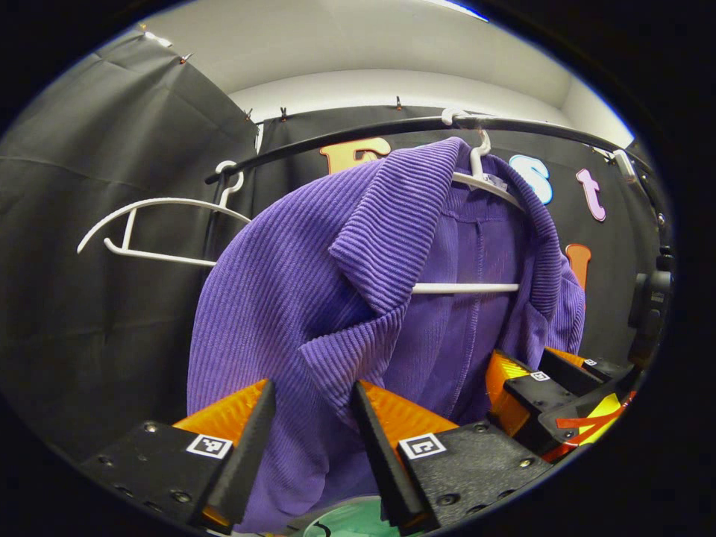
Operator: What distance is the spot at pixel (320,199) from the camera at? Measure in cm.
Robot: Approximately 11 cm.
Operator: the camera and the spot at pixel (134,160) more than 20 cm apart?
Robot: Yep.
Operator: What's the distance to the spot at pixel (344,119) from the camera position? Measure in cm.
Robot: Approximately 83 cm.
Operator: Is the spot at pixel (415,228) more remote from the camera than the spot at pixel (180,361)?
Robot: Nope.
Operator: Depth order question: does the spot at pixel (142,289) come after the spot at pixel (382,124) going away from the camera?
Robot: Yep.
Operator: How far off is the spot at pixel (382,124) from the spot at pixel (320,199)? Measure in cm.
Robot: Approximately 17 cm.
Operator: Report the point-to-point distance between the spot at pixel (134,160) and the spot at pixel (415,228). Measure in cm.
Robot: Approximately 64 cm.
